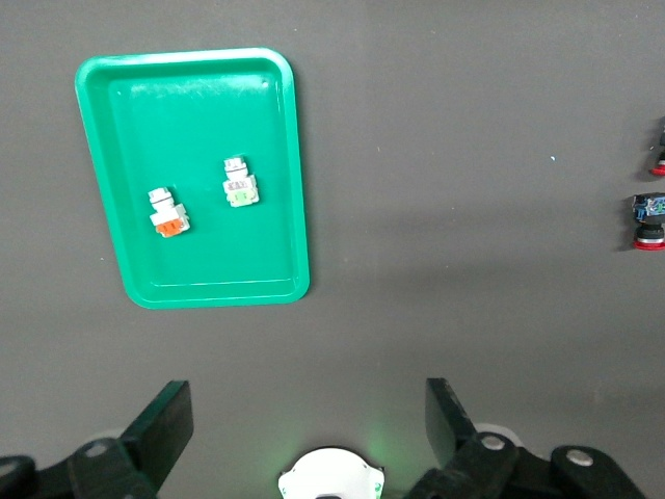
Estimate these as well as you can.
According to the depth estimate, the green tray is 51.7 centimetres from the camera.
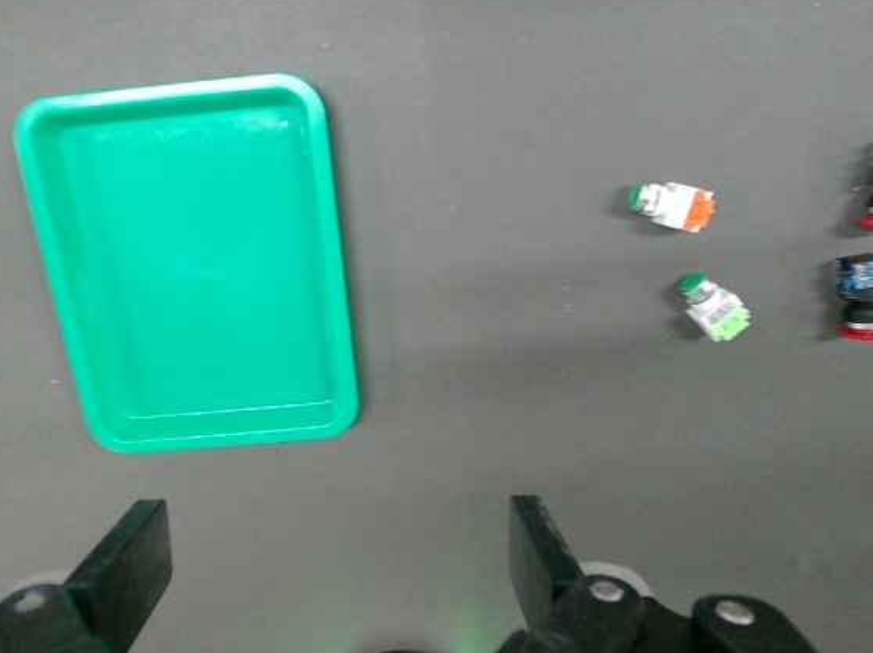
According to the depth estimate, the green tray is 54.5 centimetres from the camera.
